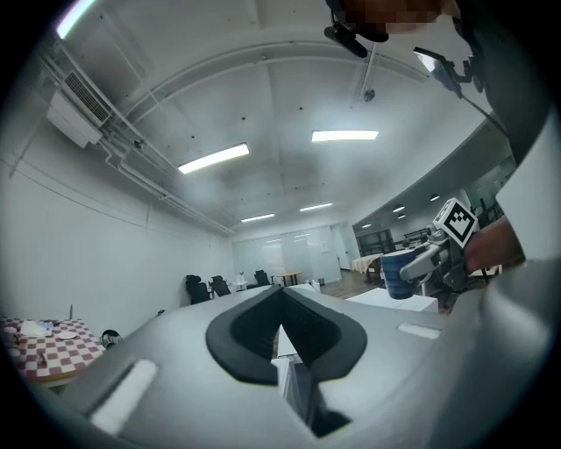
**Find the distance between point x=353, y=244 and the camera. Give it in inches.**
218.0in

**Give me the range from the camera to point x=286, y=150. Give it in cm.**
318.9cm

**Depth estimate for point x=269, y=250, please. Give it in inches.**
228.9in

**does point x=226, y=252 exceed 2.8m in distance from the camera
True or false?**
True

